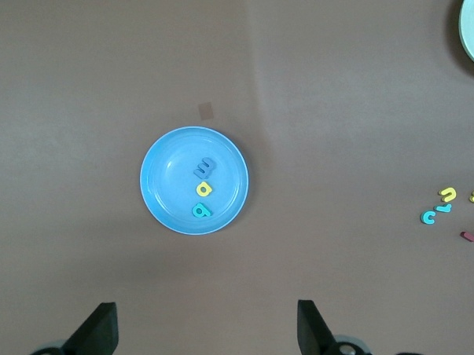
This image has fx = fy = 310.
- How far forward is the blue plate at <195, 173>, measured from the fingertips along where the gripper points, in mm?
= 412
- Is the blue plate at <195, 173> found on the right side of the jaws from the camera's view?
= no
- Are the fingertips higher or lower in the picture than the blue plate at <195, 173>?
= lower
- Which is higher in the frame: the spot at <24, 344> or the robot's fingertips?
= the robot's fingertips
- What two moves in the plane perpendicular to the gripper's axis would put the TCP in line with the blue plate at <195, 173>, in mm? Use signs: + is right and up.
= [-52, 61]
